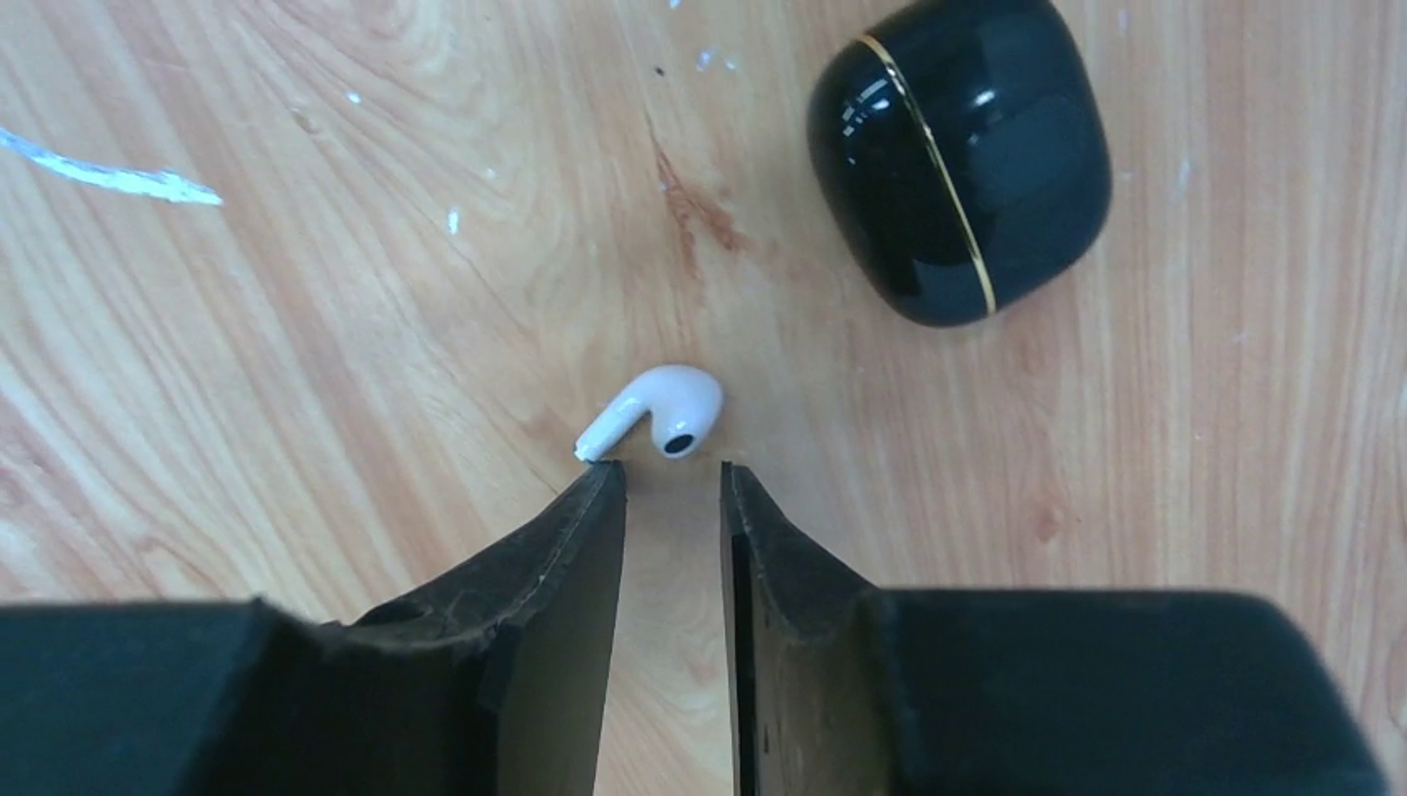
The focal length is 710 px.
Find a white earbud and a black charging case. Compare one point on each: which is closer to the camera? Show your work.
White earbud: pixel (671, 393), depth ≈ 14.2 cm
Black charging case: pixel (959, 150), depth ≈ 10.9 cm
Depths: 10.9 < 14.2
Closer to the camera: black charging case
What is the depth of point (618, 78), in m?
0.122
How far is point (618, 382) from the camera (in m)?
0.144
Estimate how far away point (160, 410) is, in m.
0.136
